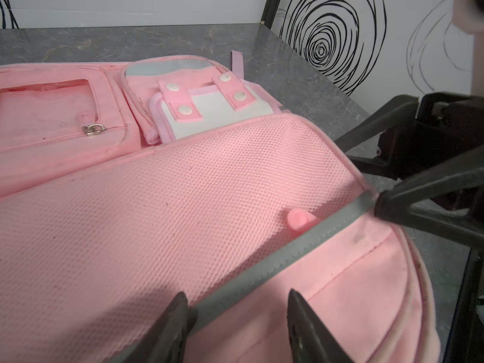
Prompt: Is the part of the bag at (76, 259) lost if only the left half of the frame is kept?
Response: No.

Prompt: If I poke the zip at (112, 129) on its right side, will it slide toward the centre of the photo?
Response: No.

